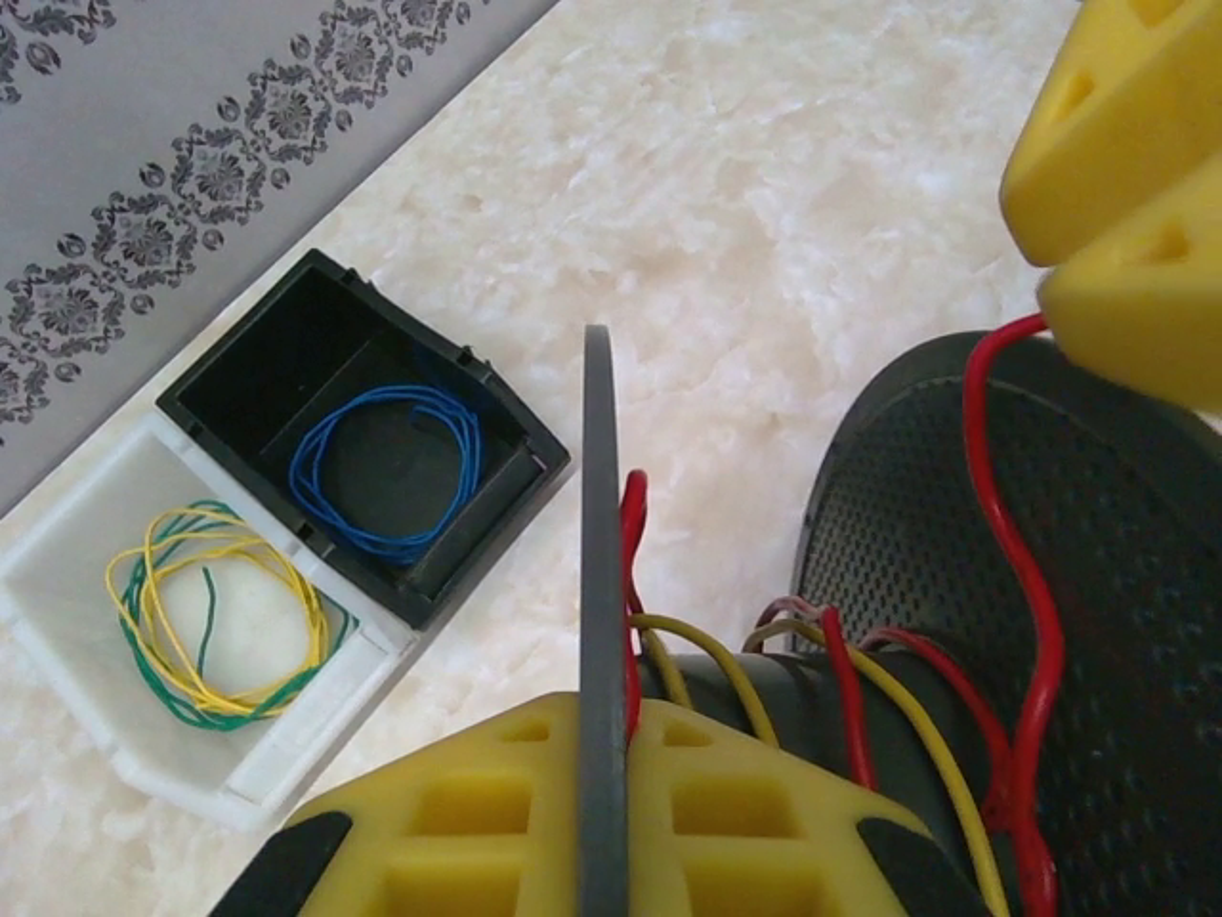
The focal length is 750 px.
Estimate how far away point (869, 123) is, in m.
0.494
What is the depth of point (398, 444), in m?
0.448
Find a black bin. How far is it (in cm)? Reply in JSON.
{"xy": [325, 339], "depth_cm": 45.1}
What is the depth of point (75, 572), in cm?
39.2
